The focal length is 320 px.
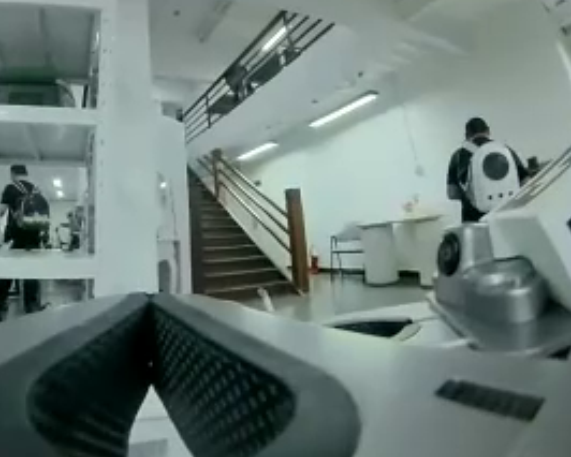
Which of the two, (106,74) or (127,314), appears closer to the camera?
(127,314)

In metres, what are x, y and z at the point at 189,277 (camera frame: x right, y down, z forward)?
(-0.939, 0.533, 3.319)

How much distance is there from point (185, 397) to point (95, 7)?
3.589 ft

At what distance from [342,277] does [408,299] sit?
4.659ft

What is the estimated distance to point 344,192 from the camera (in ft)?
15.783

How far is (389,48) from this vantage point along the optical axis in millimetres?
3464

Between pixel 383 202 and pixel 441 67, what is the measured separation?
5.717 feet

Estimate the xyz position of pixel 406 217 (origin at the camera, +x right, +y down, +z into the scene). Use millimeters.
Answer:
(1427, -90, 4098)

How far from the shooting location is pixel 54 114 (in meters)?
0.659

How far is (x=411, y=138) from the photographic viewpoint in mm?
4048

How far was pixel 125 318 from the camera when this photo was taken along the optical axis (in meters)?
0.092

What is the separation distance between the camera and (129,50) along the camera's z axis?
119.3 centimetres

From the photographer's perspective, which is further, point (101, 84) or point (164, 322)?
point (101, 84)

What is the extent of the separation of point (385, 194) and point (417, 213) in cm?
48.1

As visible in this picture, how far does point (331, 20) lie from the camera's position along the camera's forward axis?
2326 millimetres

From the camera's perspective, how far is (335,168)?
4.873 m

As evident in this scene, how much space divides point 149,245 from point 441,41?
3.353 m

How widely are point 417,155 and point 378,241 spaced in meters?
1.091

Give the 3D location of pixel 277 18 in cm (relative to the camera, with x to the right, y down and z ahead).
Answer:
(8.6, -273.1, 384.6)

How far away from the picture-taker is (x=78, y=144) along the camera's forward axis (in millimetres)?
976
